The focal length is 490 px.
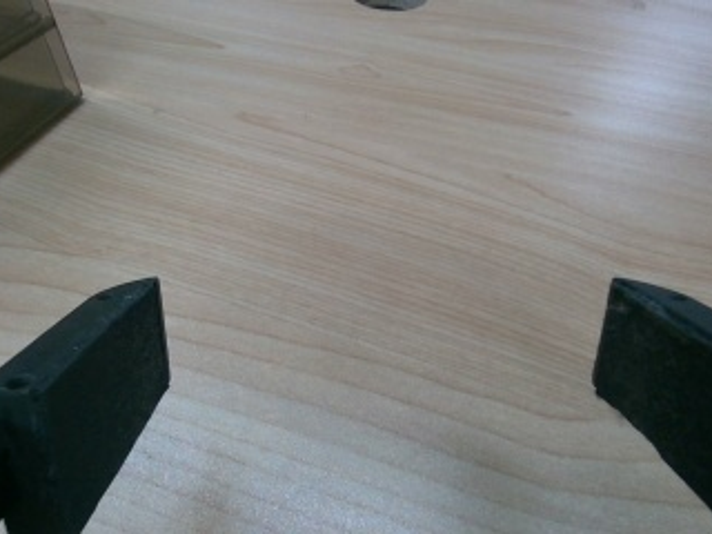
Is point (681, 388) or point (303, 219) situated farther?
point (303, 219)

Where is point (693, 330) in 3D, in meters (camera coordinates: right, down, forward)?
(0.050, 0.009, 0.073)

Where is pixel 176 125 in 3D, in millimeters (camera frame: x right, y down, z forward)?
(-77, -61, 204)

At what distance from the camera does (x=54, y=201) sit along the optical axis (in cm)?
17.1

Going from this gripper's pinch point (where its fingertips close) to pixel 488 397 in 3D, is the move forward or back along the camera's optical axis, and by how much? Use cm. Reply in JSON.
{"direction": "forward", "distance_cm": 2.1}

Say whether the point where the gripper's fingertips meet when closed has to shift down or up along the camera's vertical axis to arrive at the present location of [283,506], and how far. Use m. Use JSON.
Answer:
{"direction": "down", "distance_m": 0.050}

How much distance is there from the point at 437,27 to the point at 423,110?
8.6 centimetres

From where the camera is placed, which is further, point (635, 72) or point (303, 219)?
point (635, 72)

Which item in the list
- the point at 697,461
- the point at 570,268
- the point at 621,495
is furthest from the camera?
the point at 570,268

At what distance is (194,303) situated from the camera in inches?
5.79

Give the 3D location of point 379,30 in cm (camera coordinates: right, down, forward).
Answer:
(1.3, -13.4, 27.2)

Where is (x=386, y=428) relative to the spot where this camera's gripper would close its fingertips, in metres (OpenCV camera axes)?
(0.003, 0.036, 0.014)

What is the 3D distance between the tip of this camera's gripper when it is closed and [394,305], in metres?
0.040

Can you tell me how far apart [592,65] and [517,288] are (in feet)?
0.550

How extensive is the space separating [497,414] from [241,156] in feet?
0.440

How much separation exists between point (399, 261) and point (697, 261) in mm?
105

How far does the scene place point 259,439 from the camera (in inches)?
4.80

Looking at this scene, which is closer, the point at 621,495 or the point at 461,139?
the point at 621,495

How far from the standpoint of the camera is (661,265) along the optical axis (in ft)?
0.556

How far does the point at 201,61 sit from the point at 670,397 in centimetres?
24.0

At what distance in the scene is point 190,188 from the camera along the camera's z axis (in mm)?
180

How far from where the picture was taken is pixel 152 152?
0.629ft

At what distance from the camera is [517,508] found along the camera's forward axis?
0.116 m

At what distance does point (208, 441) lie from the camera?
0.121 meters

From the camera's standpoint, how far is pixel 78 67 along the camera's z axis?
23.0 cm

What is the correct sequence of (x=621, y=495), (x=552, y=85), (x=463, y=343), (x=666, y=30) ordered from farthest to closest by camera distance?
(x=666, y=30)
(x=552, y=85)
(x=463, y=343)
(x=621, y=495)

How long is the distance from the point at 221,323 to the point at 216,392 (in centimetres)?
2.2
